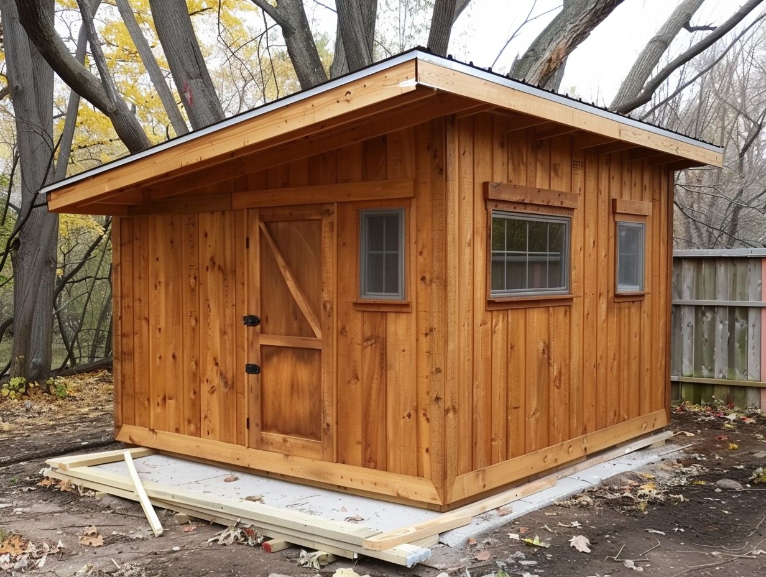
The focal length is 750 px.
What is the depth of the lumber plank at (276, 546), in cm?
432.0
